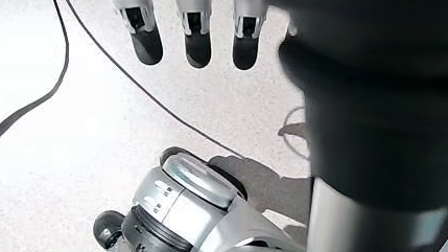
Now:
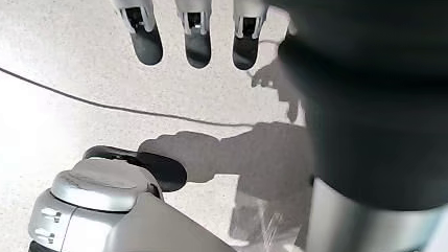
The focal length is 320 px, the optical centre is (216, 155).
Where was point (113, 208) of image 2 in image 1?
[213, 201]
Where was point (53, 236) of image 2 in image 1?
[159, 207]
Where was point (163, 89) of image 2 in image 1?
[250, 114]
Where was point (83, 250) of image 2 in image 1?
[178, 225]
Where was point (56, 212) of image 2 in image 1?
[168, 187]
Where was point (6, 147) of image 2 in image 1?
[104, 126]
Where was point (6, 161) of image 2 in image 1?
[100, 138]
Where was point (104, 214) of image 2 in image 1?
[206, 204]
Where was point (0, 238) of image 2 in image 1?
[70, 204]
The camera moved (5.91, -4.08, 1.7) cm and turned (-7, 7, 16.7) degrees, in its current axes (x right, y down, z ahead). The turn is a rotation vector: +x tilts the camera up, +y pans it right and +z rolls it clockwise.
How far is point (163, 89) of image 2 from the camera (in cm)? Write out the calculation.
Match in image 1: (250, 114)
Lens distortion: small
With the camera's turn undone = (250, 114) rotated by (7, -7, -16.7) degrees = (192, 72)
Parallax in x = 192 - 163 = 29 px
Pixels from centre = 192 - 216 = -24 px
Depth = (focal length * move right - pixels from centre * move ahead) / parallax = (320 * 5.91 - (-24) * 1.7) / 29 = (1891.2 - (-40.8)) / 29 = 1932 / 29 = 66.6 cm
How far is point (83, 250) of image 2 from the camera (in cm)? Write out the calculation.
Match in image 1: (178, 225)
Lens distortion: small
With the camera's turn undone = (178, 225) rotated by (7, -7, -16.7) degrees = (156, 200)
Parallax in x = 156 - 83 = 73 px
Pixels from centre = 156 - 216 = -60 px
Depth = (focal length * move right - pixels from centre * move ahead) / parallax = (320 * 5.91 - (-60) * 1.7) / 73 = (1891.2 - (-102)) / 73 = 1993.2 / 73 = 27.3 cm
